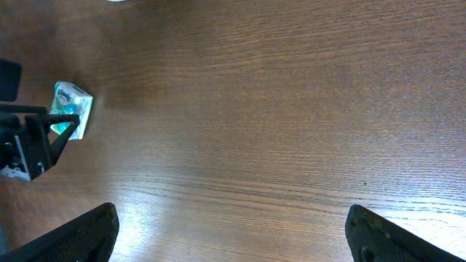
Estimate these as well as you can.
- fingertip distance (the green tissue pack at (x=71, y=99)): 34.7 cm
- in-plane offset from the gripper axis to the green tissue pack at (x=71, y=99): left 23.3 cm, down 2.9 cm
